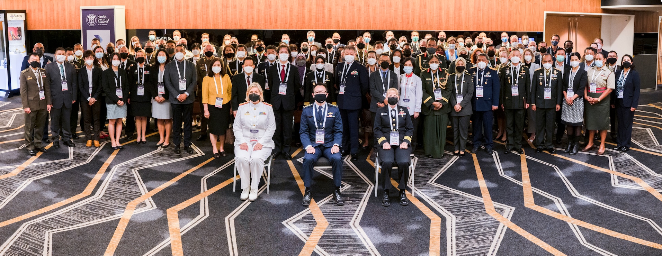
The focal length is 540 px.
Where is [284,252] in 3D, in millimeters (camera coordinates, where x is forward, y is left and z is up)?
(4312, 372, -999)

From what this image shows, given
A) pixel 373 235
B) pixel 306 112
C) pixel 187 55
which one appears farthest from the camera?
pixel 187 55

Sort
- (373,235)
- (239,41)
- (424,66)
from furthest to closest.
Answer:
(239,41), (424,66), (373,235)

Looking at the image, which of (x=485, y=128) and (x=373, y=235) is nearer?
(x=373, y=235)

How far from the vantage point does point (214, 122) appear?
281 inches

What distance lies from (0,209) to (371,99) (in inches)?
173

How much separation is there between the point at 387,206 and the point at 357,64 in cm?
236

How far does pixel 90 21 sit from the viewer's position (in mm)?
12165

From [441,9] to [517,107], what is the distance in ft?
17.7

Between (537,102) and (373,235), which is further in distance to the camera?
(537,102)

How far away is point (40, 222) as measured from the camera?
488 centimetres

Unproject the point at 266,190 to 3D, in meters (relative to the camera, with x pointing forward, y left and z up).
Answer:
(5.82, 0.70, -0.68)

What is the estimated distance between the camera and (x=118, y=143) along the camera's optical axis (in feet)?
25.2

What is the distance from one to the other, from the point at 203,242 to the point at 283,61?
315 centimetres

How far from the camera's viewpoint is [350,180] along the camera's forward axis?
20.6 feet

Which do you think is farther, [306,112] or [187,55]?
[187,55]

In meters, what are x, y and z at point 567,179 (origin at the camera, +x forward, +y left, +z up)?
(6.25, -2.76, -0.60)

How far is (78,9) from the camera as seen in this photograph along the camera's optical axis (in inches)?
498

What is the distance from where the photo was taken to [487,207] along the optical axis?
5.36 m

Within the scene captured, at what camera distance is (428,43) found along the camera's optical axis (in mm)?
8094

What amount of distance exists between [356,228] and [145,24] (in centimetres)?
927

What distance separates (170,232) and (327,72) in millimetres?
3372

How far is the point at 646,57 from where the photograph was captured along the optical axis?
13.9 m
